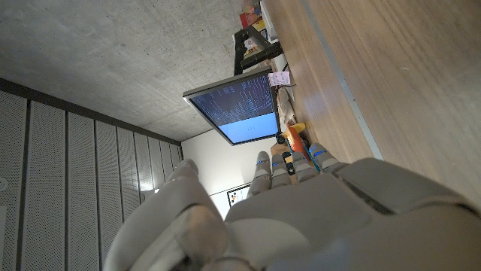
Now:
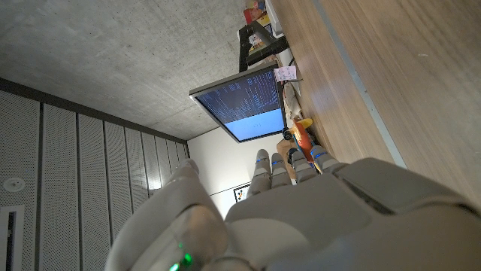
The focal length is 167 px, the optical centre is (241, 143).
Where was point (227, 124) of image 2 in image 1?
[221, 126]
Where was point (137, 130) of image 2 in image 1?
[130, 130]
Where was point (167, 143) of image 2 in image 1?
[160, 144]
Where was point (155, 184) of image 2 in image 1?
[146, 185]
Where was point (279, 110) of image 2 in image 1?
[273, 114]
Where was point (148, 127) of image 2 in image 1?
[141, 127]
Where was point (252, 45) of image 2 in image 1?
[248, 49]
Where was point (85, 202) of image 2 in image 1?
[72, 203]
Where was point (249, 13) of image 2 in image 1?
[245, 17]
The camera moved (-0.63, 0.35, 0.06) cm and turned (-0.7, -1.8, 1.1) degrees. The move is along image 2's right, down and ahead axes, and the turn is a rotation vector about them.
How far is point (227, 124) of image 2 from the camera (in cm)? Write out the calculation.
In image 1: (221, 126)
Lens distortion: small
Without the rotation = (221, 126) rotated by (0.7, 1.8, -1.1) degrees = (226, 124)
Disparity in x = 226 - 227 = -1 px, too small to triangulate
Estimated depth ~ 91.9 cm
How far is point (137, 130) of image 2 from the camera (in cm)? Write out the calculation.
In image 1: (130, 130)
Lens distortion: small
Without the rotation = (130, 130) rotated by (0.7, 1.8, -1.1) degrees = (137, 130)
Disparity in x = 137 - 137 = 0 px, too small to triangulate
Estimated depth ~ 199.0 cm
